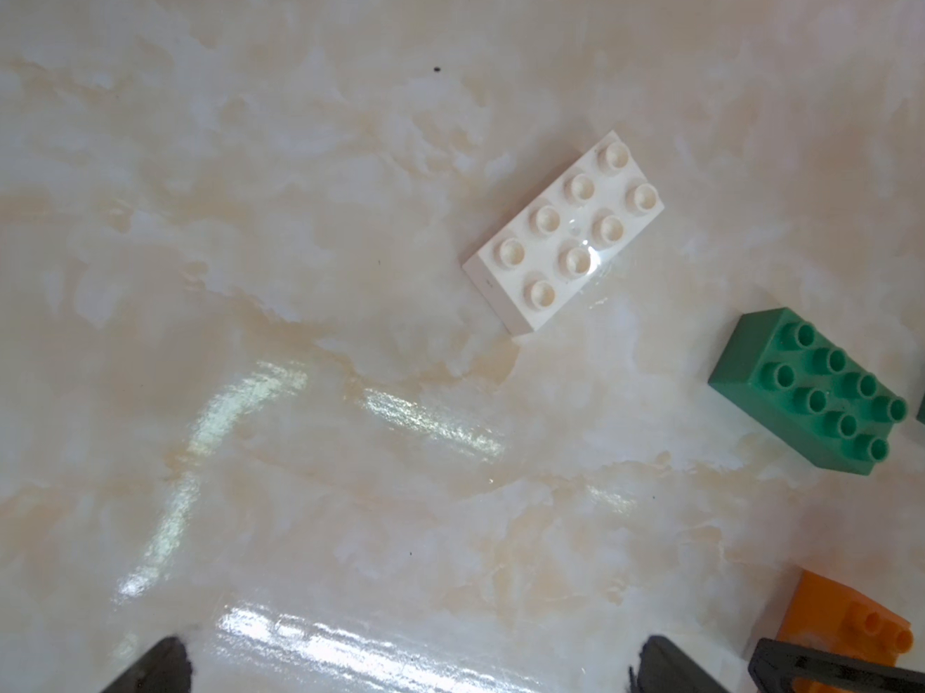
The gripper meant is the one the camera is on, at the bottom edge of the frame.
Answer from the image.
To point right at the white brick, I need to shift 1.9 in to the right and 2.4 in up.
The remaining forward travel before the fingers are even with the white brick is 4.0 in.
